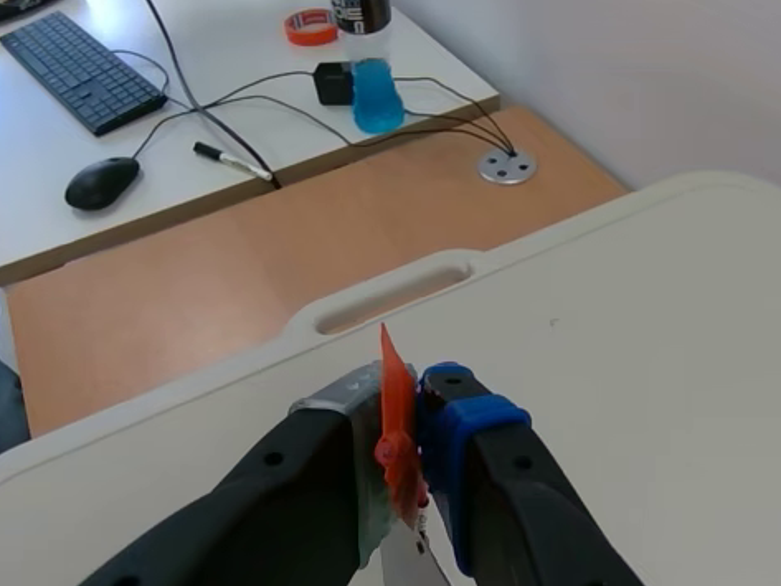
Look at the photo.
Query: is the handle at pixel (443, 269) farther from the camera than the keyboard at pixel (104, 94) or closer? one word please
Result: closer
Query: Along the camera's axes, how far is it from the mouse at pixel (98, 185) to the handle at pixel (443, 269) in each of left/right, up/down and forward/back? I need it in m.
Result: right by 0.446, down by 0.165, back by 0.377
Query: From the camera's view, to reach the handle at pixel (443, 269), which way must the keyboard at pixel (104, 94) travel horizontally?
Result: right
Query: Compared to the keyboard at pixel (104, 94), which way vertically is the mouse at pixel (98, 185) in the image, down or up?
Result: down
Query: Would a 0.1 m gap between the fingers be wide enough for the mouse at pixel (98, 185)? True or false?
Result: True.
